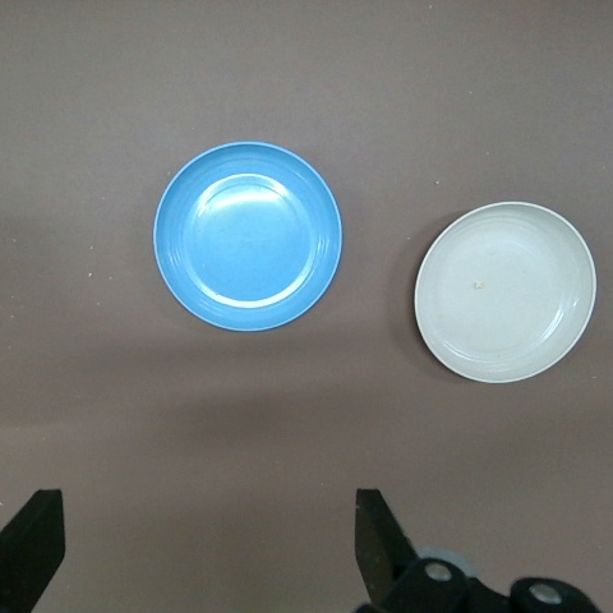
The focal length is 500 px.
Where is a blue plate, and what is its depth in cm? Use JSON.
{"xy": [248, 220], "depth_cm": 53.8}
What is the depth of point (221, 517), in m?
0.602
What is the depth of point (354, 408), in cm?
58.1
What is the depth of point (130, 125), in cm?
53.0
